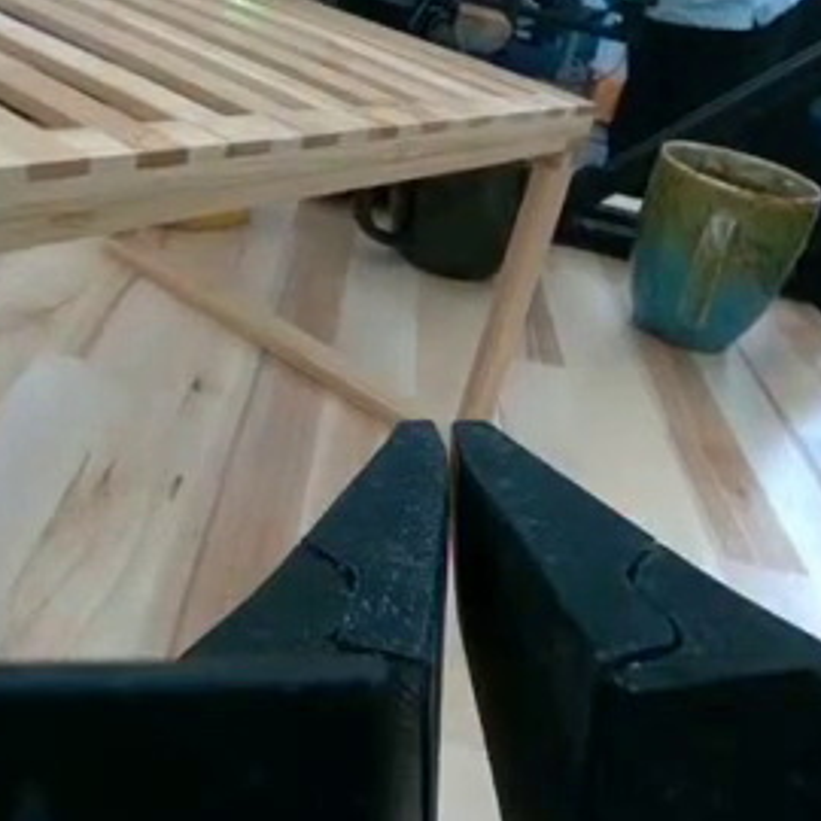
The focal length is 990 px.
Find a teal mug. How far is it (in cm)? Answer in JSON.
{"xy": [728, 220], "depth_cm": 60.8}
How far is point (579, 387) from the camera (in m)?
0.575
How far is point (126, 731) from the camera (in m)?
0.035
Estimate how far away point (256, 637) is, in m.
0.061
